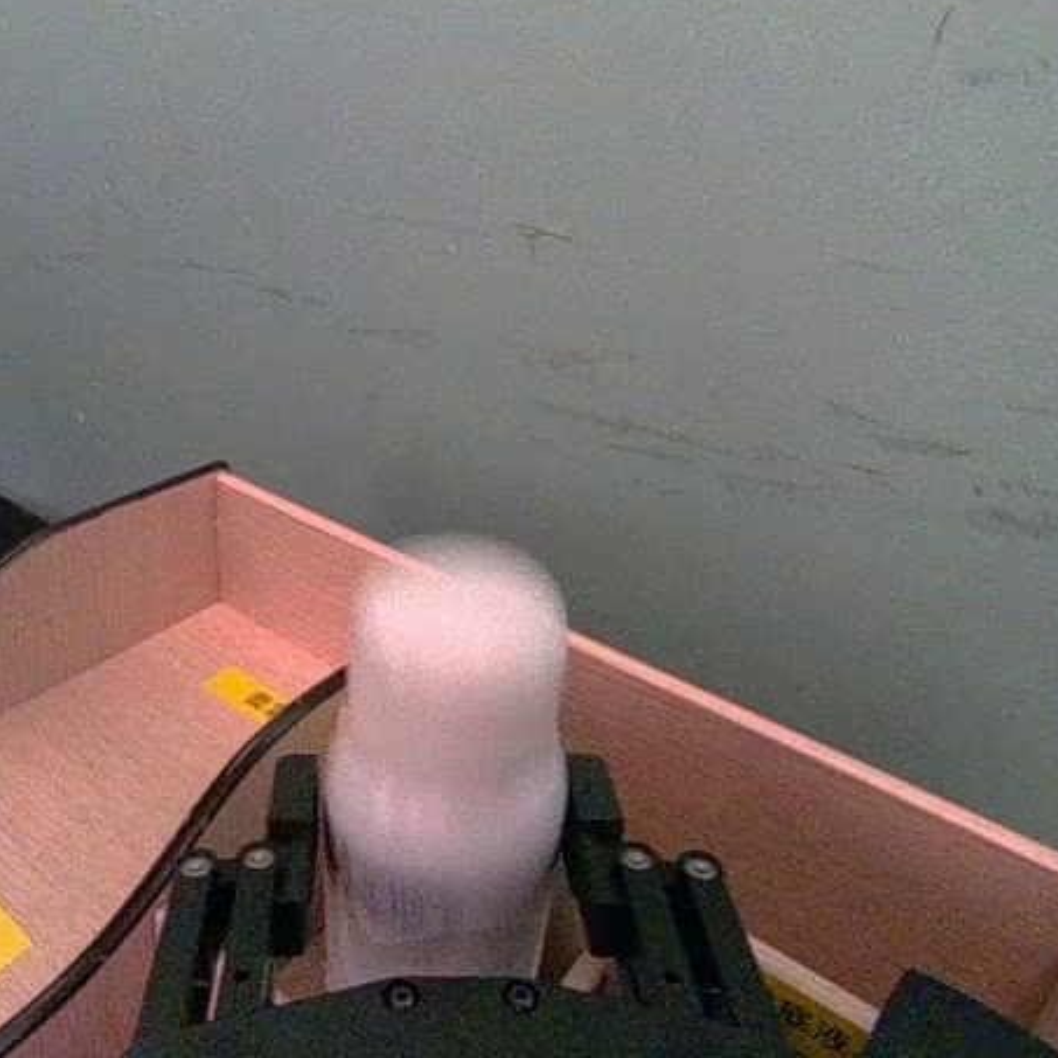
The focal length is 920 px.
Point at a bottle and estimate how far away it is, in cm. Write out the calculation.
Pixel: (447, 755)
Edges: (325, 762), (566, 765)
Apparent span = √((566 − 325)² + (765 − 762)²) = 241 px
Actual span ≈ 3.8 cm
Depth = focal length × actual span / apparent span = 920 × 3.8 / 241 = 14.5 cm
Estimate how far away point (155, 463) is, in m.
0.49
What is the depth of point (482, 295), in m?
0.33
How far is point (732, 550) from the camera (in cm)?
30.9
